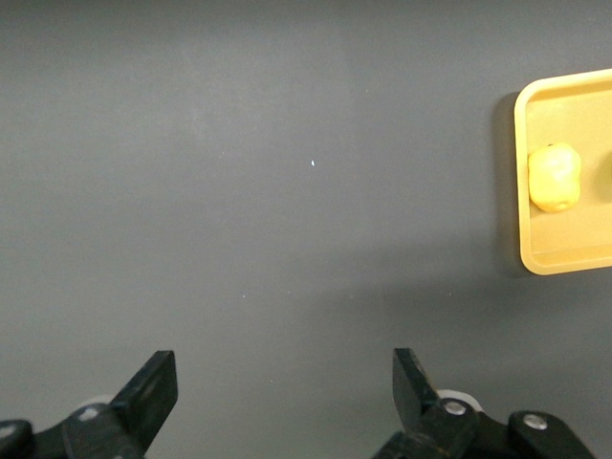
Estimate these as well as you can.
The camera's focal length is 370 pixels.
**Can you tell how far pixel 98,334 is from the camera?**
565 mm.

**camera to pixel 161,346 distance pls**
569 mm.

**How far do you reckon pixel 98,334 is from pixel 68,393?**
118 mm.

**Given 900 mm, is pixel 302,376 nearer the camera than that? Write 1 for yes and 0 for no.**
1

